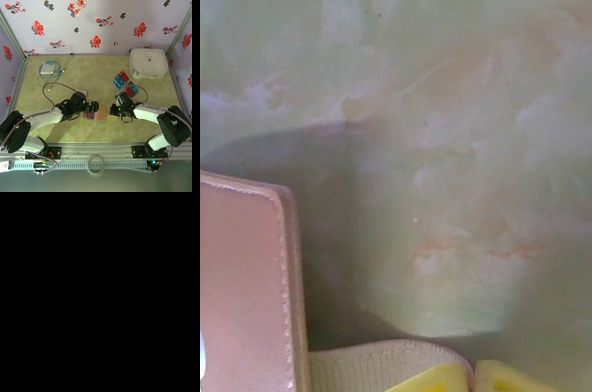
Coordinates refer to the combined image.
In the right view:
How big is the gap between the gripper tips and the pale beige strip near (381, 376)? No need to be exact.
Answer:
3 centimetres
